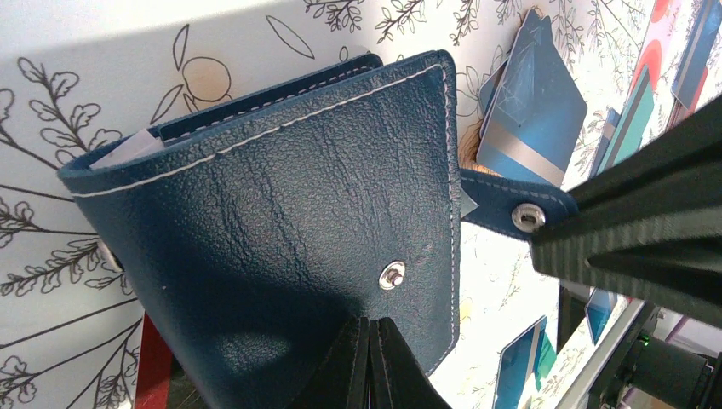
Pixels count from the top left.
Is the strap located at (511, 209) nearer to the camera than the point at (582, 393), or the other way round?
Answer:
the strap located at (511, 209)
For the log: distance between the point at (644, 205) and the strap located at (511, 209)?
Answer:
3.3 cm
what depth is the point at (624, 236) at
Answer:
9.6 cm
